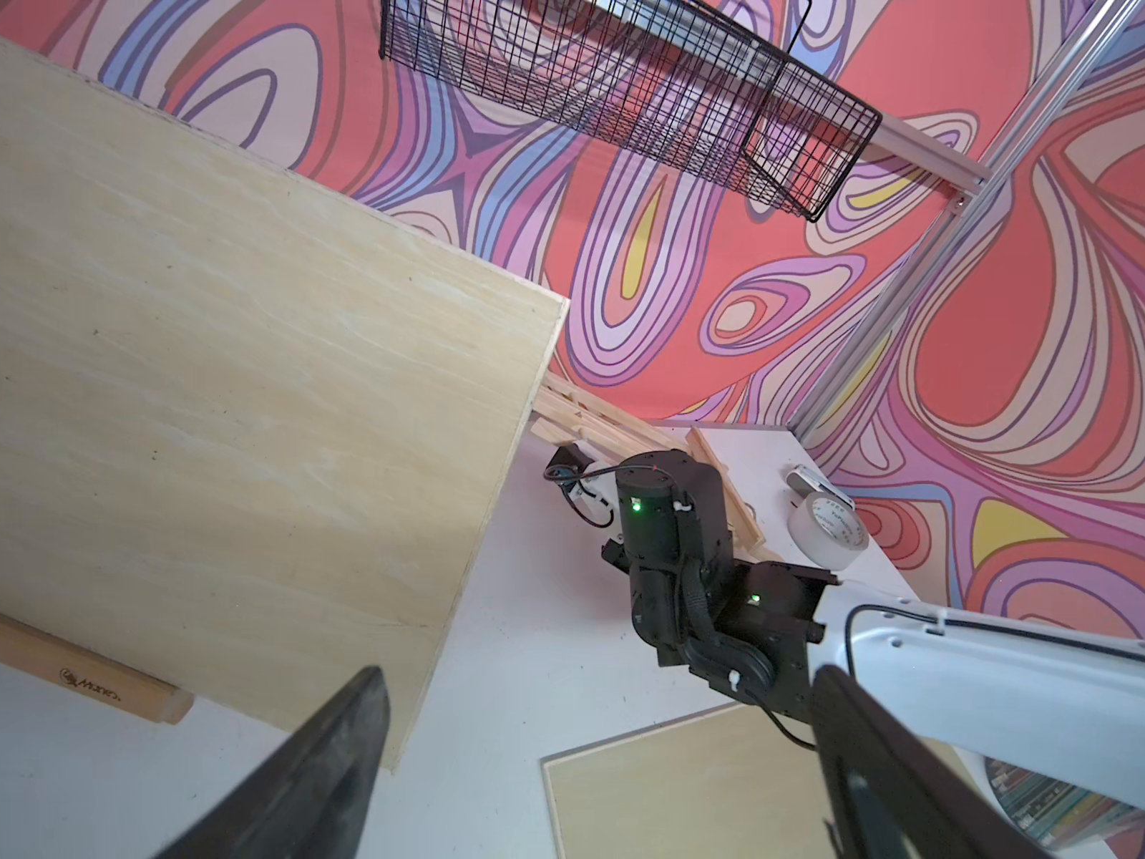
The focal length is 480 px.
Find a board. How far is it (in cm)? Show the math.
Position in the image: (221, 380)
Edges: (50, 633), (247, 153)
Apparent span = √((247 - 50)² + (633 - 153)²) = 519 px
True span ≈ 29.9 cm
Depth = focal length × true span / apparent span = 480 × 29.9 / 519 = 27.7 cm
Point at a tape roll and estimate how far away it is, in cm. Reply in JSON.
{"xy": [836, 523], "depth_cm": 71.7}
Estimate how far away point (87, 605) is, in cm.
28.9
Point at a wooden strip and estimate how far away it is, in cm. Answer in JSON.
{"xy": [83, 663], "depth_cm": 28.7}
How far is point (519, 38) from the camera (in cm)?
43.9
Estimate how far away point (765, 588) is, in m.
0.33
